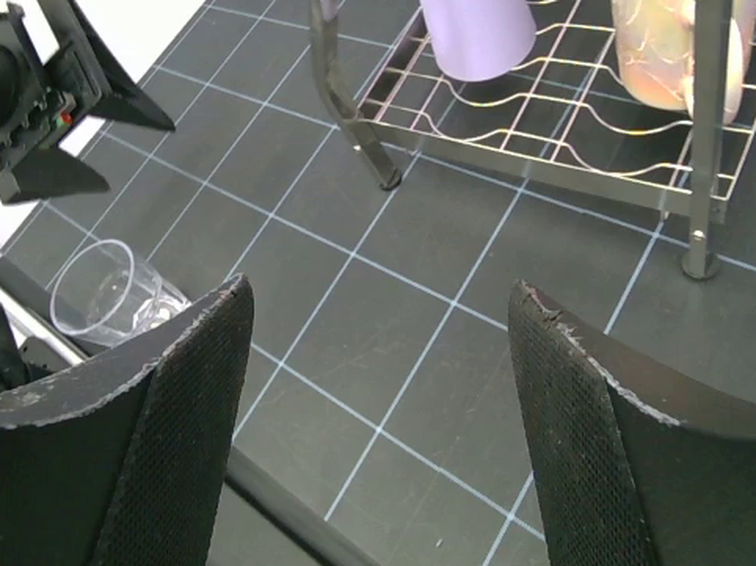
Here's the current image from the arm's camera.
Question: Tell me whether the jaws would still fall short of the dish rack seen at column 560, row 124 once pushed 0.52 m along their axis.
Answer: no

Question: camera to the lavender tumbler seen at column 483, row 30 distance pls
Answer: Roughly 0.463 m from the viewpoint.

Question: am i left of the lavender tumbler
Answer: yes

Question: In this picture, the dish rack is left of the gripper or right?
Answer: Right.

